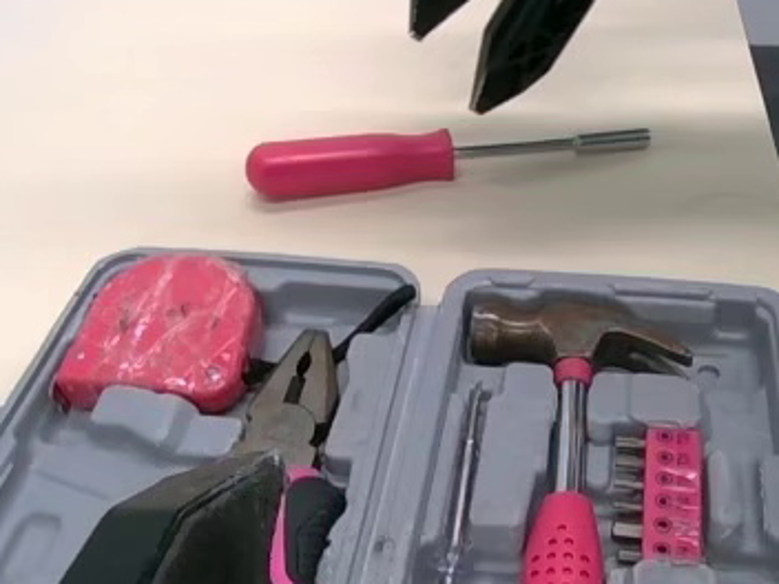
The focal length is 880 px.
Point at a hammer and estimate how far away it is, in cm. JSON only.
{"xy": [569, 332], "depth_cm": 28.4}
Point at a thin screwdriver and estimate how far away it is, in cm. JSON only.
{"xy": [291, 171], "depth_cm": 35.9}
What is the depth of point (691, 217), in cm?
35.4
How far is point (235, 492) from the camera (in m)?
0.085
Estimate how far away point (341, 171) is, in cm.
36.3
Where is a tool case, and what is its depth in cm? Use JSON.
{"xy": [9, 483], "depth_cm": 25.6}
